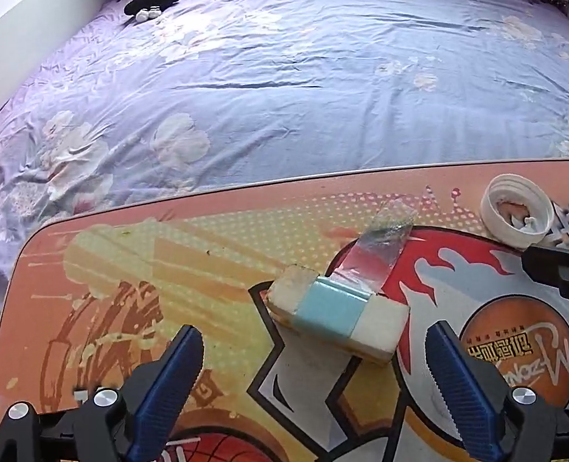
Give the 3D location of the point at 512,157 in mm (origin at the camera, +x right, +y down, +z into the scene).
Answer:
(389, -131, 475)

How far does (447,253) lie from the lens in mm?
139

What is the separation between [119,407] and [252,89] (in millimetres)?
677

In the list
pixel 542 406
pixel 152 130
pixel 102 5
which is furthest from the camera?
pixel 102 5

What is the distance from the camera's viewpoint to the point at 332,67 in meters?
0.676

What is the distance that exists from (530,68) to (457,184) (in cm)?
84.9

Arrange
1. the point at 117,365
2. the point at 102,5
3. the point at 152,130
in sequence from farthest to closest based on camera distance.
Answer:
1. the point at 102,5
2. the point at 152,130
3. the point at 117,365

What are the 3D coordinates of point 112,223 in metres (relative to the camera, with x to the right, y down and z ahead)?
(-0.101, -0.005, 0.180)

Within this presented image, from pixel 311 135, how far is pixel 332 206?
0.412 metres

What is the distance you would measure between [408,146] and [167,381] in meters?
0.516

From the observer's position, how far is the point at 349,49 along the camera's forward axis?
0.717 metres

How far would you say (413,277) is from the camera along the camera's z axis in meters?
0.136

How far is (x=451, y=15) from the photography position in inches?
32.06

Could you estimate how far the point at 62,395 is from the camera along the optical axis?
12.4cm

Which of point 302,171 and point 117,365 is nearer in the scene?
point 117,365

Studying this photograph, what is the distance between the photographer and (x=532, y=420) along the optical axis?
5.2 centimetres

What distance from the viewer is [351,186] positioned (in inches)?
6.68

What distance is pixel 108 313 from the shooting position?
0.147m

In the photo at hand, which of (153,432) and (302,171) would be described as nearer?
(153,432)

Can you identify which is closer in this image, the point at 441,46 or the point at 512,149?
the point at 512,149

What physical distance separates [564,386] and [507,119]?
0.628 metres

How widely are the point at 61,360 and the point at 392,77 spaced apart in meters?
0.723

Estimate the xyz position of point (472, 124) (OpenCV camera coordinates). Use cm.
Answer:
(34.5, -20.2, 53.5)
